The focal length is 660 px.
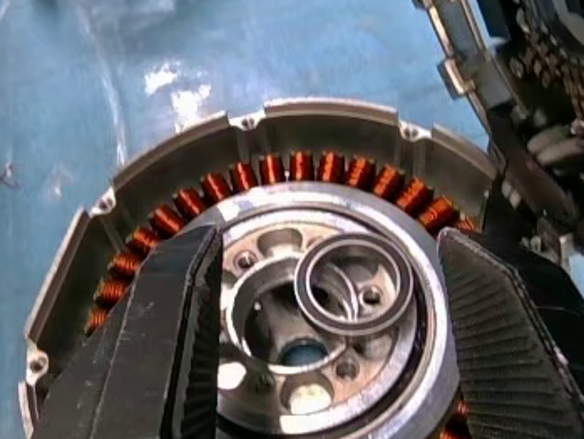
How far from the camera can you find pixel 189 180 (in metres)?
0.14

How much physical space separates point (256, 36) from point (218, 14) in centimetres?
1.8

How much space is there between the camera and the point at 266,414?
111 mm

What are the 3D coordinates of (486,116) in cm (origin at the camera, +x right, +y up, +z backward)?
(3.4, 1.8, -11.8)

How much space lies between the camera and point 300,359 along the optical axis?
12.4 centimetres

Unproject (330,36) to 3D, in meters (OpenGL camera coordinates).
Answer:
(0.012, 0.057, -0.205)

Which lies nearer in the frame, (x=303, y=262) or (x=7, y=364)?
(x=303, y=262)

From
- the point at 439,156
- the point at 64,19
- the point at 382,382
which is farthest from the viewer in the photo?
the point at 64,19

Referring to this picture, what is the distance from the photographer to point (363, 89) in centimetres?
19.1

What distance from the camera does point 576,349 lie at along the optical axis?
2.93 inches

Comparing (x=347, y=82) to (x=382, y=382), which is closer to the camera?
(x=382, y=382)

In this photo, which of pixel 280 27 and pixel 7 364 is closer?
pixel 7 364

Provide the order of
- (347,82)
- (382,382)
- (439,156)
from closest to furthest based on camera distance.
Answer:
(382,382)
(439,156)
(347,82)

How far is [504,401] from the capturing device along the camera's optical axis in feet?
0.29

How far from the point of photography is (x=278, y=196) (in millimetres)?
135

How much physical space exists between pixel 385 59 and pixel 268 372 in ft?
0.38

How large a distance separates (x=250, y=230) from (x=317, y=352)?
2.7cm

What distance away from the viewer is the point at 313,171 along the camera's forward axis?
0.14 metres

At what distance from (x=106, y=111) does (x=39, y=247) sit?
4.9cm

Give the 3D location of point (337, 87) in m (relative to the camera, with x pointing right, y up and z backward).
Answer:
(0.013, 0.038, -0.192)

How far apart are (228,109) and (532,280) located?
121mm

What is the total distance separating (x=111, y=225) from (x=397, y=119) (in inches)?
2.50

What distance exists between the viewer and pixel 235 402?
0.11 metres
